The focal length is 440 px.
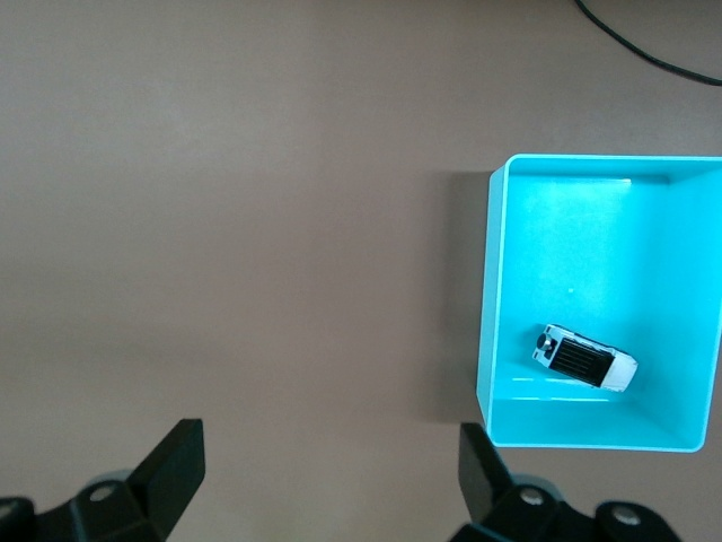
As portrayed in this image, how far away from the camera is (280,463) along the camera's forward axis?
0.61 meters

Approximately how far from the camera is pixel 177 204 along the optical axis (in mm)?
562

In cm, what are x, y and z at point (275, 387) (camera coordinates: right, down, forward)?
(-12.0, 15.7, 59.4)

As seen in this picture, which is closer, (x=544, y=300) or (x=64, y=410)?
(x=544, y=300)

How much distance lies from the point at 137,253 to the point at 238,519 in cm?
40.5

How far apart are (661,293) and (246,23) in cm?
60.3

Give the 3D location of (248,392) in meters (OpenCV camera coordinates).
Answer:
(-0.157, 0.164, 0.597)

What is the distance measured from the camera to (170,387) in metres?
0.60

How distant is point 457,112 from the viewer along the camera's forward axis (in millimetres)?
532

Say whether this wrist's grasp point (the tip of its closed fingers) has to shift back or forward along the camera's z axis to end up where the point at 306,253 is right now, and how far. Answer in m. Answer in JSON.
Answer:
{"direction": "forward", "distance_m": 0.401}

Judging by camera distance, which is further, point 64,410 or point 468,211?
point 64,410

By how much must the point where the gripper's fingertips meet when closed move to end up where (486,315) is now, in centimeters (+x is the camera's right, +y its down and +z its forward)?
(15.8, -0.8, 35.9)

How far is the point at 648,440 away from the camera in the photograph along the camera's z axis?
491 millimetres

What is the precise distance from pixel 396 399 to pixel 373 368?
0.173ft

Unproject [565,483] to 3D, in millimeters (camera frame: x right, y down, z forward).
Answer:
(279, 292, 598)

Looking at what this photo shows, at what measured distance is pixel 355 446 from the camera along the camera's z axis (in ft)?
1.98

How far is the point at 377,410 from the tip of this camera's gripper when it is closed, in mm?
449

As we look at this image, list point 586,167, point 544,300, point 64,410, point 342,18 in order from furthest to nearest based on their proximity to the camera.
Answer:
1. point 64,410
2. point 544,300
3. point 342,18
4. point 586,167

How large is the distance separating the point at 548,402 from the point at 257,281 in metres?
0.42

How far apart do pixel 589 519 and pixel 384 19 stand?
55.3 centimetres

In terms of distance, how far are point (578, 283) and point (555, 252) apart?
5.1 cm

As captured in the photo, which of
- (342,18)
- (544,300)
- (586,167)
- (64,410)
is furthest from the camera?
(64,410)

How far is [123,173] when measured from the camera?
0.56m

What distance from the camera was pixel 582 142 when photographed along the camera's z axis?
53.2 centimetres

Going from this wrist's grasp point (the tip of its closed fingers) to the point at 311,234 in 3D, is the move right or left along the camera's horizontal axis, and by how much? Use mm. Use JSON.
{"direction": "left", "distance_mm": 56}

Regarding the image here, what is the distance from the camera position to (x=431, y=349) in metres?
0.58

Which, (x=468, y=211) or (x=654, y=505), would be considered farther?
(x=654, y=505)
